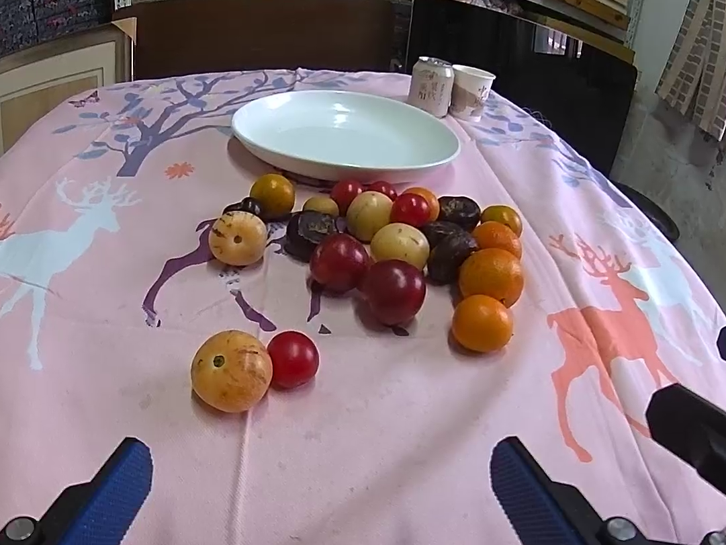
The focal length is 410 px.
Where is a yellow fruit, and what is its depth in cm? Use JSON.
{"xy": [231, 365], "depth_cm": 20.0}
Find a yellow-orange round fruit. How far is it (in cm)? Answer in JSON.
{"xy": [481, 325], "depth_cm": 24.2}
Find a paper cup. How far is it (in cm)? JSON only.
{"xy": [473, 82], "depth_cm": 52.7}
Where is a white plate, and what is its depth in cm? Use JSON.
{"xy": [320, 134], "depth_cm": 46.2}
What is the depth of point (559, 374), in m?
0.244
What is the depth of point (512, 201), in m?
0.404
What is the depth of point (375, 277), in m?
0.252
